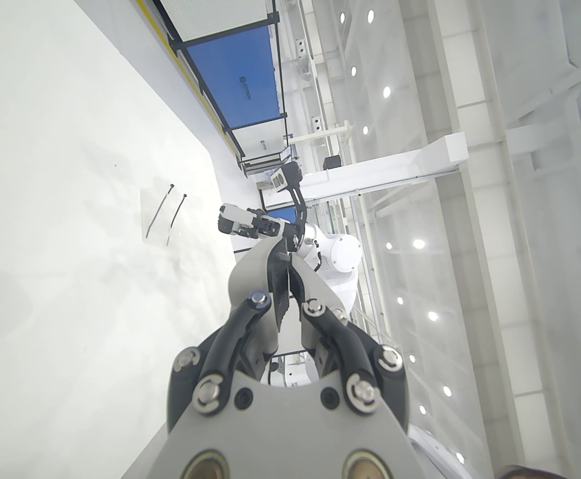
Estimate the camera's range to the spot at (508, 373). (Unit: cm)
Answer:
It's 244.2 centimeters away.
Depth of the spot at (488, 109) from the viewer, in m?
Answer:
It's 2.600 meters away.
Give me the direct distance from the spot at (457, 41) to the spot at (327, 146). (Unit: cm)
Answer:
209.0 centimeters or so.
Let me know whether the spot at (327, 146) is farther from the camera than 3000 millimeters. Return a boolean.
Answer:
true
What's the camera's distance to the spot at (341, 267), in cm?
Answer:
37.2 centimeters, roughly.
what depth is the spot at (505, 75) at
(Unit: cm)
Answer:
Depth: 243.7 centimeters.
